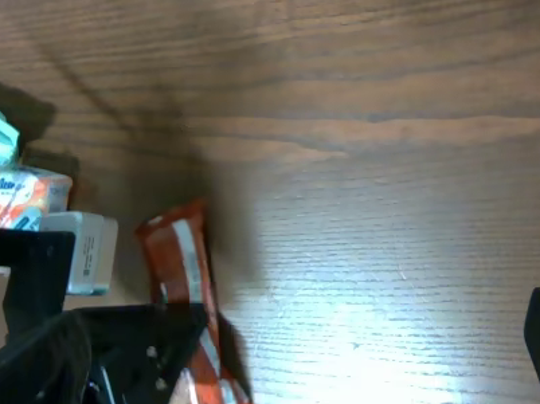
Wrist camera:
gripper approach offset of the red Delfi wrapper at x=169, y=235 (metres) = 0.189
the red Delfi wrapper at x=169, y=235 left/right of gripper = left
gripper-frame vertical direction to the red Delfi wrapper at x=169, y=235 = down
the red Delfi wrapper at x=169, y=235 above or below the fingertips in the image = above
